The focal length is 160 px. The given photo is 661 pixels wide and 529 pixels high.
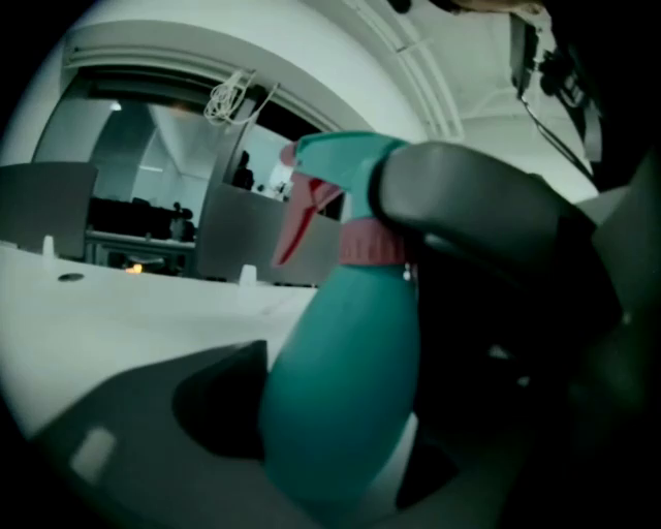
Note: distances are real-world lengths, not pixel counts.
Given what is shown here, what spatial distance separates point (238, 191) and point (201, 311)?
0.29 metres

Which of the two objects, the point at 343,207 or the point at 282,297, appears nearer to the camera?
the point at 282,297

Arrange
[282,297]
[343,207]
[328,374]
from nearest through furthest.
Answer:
[328,374] → [282,297] → [343,207]

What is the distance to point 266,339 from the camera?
0.632 ft

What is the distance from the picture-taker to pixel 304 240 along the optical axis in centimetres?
47.2

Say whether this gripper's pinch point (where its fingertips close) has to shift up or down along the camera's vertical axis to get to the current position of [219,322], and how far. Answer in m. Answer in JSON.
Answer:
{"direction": "down", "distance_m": 0.032}

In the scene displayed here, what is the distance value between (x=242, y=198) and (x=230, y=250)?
135 millimetres

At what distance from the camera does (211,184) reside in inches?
21.47

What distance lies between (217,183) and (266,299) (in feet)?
2.03

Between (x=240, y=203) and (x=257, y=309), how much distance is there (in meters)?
0.27

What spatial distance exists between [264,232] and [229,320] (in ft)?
0.85

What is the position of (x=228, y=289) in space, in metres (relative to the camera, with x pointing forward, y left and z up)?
(0.331, 0.248, -0.058)

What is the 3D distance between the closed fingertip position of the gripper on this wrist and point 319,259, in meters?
0.42

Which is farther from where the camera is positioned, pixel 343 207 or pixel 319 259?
pixel 343 207

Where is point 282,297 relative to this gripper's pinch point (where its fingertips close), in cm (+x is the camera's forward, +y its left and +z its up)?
(27.3, 13.5, -2.7)

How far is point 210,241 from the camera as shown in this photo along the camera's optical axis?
12.67 inches

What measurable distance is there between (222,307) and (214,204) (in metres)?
0.25

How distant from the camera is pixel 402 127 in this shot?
3.491 feet

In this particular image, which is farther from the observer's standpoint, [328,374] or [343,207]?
[343,207]

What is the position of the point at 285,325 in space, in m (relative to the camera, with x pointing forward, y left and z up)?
(0.245, 0.078, -0.101)

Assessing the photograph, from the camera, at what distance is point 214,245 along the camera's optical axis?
32.9 cm

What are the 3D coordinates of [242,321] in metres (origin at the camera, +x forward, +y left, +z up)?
(0.219, 0.143, -0.089)

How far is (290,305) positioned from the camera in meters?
0.34

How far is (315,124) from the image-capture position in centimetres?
76.0

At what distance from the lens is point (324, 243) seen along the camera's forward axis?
52.1 cm

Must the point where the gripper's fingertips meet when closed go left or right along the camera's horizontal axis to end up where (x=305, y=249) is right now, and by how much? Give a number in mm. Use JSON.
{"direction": "left", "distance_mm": 93}

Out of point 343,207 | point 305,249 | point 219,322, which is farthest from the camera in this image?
point 343,207
